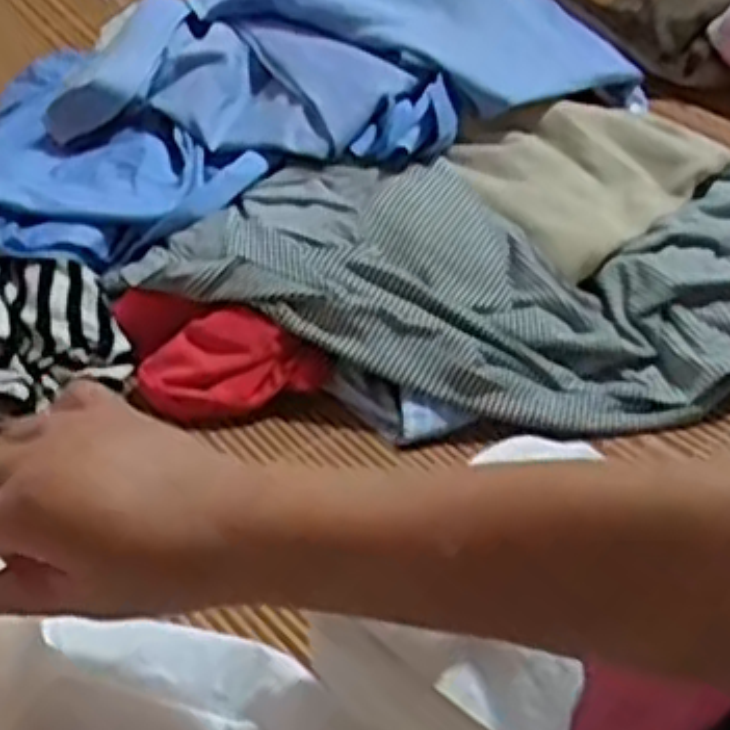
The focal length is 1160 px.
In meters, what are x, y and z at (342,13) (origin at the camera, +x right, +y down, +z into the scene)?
(-0.017, -0.259, 0.845)

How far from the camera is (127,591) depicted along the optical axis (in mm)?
451

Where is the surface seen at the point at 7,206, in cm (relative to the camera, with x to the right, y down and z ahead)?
(-23.7, -10.5, 76.0)

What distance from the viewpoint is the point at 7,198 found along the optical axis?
2.490 ft

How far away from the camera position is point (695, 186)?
0.796 meters

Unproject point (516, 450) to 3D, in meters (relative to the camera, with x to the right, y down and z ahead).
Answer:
(0.070, 0.039, 0.539)

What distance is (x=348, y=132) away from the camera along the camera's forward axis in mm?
779

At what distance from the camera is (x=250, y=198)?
0.759 meters

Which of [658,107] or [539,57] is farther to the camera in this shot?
[658,107]

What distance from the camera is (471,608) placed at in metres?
0.409

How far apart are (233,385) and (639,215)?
30.0cm

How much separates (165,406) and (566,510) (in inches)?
13.11

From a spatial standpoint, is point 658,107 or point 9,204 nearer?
point 9,204

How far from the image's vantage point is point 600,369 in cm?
68.5

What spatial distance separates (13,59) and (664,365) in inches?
26.98

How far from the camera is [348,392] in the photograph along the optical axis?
68.1 cm

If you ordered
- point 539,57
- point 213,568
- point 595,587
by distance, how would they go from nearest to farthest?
point 595,587
point 213,568
point 539,57

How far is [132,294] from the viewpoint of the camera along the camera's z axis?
70.3 cm

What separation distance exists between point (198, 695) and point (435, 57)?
492 mm

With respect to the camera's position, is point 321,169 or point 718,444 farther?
point 321,169

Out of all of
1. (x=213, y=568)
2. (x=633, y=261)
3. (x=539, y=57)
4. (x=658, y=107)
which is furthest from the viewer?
(x=658, y=107)

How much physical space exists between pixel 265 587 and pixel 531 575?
0.103 meters

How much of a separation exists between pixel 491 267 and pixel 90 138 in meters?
0.323
